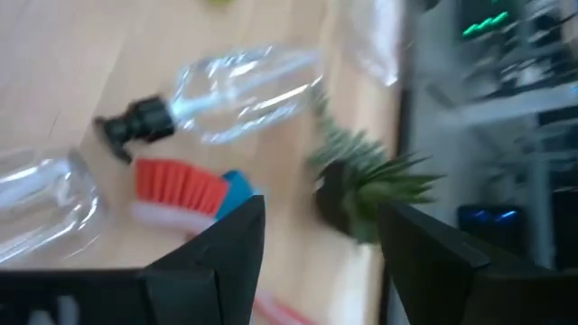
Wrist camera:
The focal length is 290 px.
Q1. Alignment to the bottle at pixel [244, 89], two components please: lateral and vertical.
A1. 0.056 metres to the left and 0.021 metres up

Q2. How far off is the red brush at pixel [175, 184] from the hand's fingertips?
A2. roughly 0.125 metres

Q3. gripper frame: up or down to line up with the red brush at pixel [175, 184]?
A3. down

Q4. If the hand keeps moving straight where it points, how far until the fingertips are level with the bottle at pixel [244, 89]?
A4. roughly 0.207 metres

